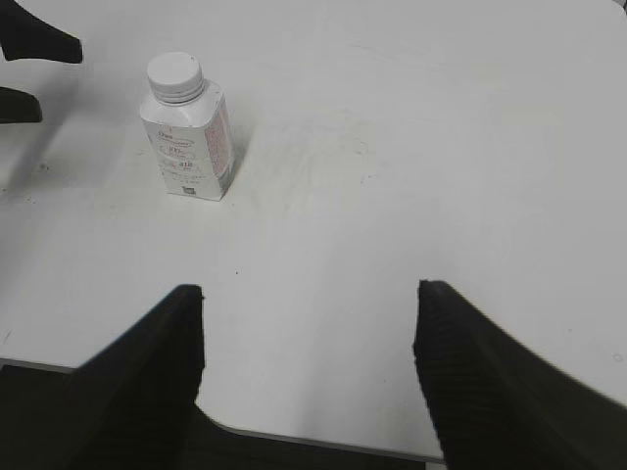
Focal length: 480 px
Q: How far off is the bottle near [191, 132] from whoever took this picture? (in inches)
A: approx. 14.5 in
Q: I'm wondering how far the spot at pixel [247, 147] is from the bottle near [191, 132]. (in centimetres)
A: approx. 11.2 cm
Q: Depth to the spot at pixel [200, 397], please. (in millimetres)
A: approx. 333 mm
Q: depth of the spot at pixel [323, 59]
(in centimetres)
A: approx. 56.0 cm
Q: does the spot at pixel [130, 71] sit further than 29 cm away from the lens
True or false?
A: true
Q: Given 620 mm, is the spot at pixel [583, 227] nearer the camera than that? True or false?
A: true
